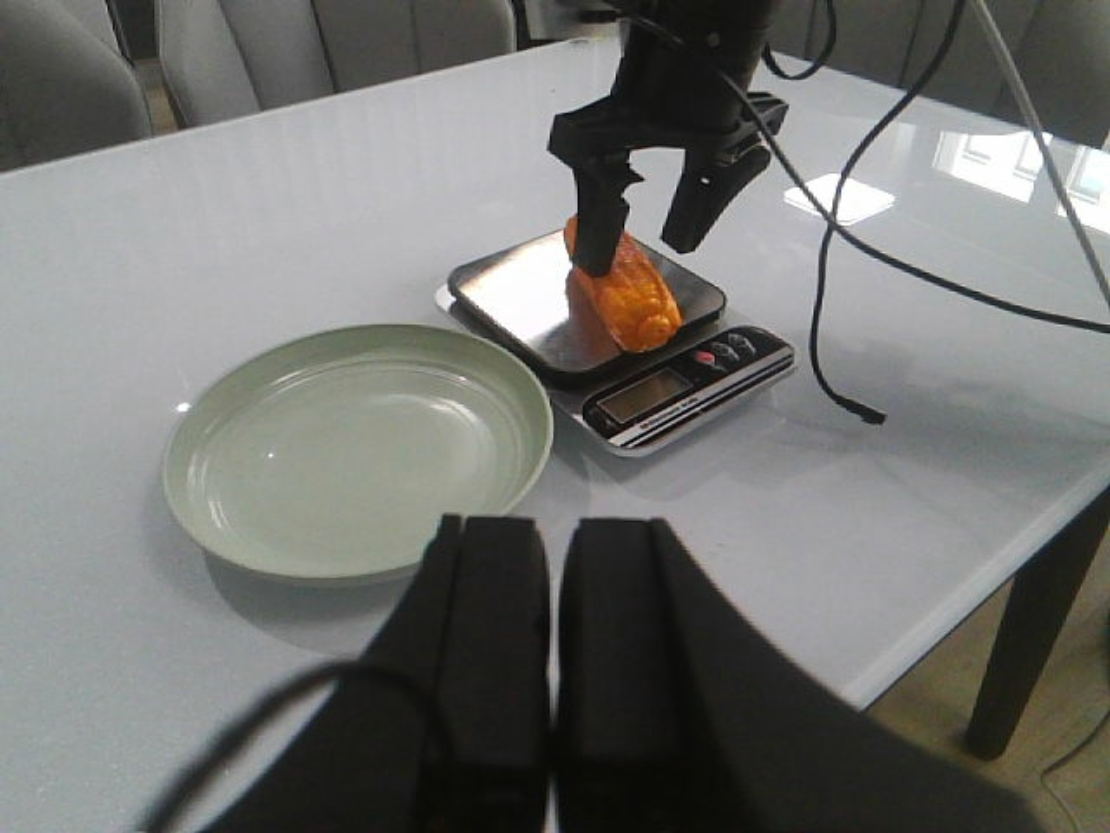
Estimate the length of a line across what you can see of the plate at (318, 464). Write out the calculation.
True size ≈ 19.2 cm
Edges: (164, 473), (551, 434)
Size in pixels = √((551 − 164)² + (473 − 434)²) = 389 px
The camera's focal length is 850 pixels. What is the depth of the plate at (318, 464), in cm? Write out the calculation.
Distance from the camera = focal length × true size ÷ size in pixels = 850 × 19.2 ÷ 389 = 42.0 cm
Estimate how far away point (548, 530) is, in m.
0.43
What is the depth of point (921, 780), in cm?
6.2
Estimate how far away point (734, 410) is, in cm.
50.2
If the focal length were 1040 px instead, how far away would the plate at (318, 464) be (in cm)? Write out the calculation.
Distance from the camera = focal length × true size ÷ size in pixels = 1040 × 19.2 ÷ 389 = 51.3 cm
